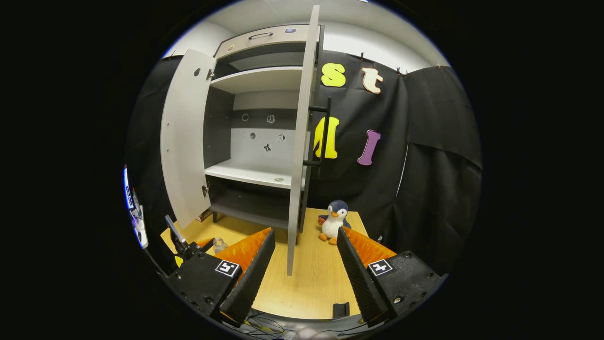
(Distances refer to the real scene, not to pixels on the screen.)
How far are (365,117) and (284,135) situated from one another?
0.61 metres

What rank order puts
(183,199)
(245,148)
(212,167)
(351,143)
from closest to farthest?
(183,199) → (212,167) → (245,148) → (351,143)

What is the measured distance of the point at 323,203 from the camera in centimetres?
110.9

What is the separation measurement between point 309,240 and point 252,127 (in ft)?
2.39

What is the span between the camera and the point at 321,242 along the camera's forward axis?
0.65m

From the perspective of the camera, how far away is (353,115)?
2.763 feet

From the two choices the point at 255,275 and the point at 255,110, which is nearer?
the point at 255,275

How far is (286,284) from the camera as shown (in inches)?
14.91

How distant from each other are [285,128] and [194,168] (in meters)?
0.50

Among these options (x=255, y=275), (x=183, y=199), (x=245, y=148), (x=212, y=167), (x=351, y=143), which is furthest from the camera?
(x=351, y=143)

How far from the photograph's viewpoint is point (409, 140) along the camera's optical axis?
0.83m

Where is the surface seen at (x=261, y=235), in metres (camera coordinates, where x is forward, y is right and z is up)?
(0.134, -0.042, -0.064)

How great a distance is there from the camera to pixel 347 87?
0.75 m

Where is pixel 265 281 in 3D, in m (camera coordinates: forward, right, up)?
(0.382, -0.137, -0.426)

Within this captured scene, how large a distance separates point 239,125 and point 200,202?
50.8 centimetres

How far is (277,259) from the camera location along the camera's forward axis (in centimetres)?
51.8

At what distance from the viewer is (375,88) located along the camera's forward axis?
71.9 cm

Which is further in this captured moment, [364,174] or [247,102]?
[364,174]

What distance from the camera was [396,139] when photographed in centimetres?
86.4

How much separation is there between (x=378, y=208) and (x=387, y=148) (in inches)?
22.62

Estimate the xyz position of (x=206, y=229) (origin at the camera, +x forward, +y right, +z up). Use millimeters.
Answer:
(624, -546, -314)

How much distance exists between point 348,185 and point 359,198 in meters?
0.17
